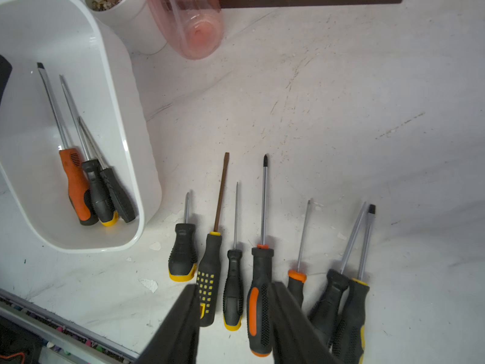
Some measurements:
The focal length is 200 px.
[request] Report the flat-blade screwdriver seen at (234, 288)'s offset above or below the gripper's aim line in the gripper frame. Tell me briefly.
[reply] Go 11.2 cm down.
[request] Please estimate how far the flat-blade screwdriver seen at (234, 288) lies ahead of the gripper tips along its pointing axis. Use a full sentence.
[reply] The gripper's remaining advance to be level with the flat-blade screwdriver seen at (234, 288) is 8.8 cm.
